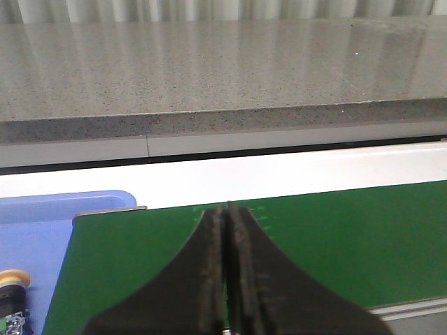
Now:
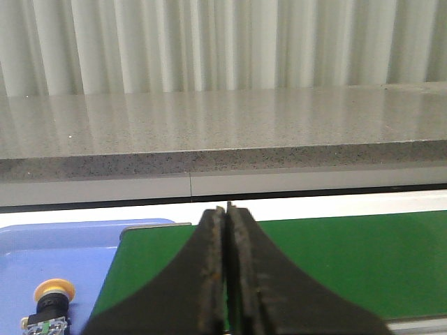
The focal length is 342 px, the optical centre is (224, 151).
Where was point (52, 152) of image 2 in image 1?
out of view
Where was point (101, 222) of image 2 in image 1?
[53, 197]
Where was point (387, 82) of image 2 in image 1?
[355, 15]
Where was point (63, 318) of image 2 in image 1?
[21, 313]
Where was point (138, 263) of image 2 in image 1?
[92, 258]
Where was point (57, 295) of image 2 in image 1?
[12, 287]
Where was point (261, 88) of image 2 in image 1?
[224, 21]
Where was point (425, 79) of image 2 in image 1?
[392, 12]
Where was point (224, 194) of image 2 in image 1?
[181, 154]
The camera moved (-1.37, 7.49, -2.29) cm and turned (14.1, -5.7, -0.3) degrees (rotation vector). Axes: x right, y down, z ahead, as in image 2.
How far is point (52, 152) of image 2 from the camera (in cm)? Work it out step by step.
Same point in image 1: out of view, so can't triangulate
Depth by eye: about 57.4 cm
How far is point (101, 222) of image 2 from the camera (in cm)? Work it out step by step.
Same point in image 1: (53, 197)
Lens distortion: small
Without the rotation = (53, 197) rotated by (-14.1, 5.7, 0.3) degrees = (84, 282)
Parallax in y = 282 - 222 = 60 px
Pixels from centre = 282 - 151 = 131 px
Depth = (focal length * move down - pixels from centre * move ahead) / parallax = (342 * 7.49 - 131 * (-2.29)) / 60 = (2561.58 - (-299.99)) / 60 = 2861.57 / 60 = 47.7 cm
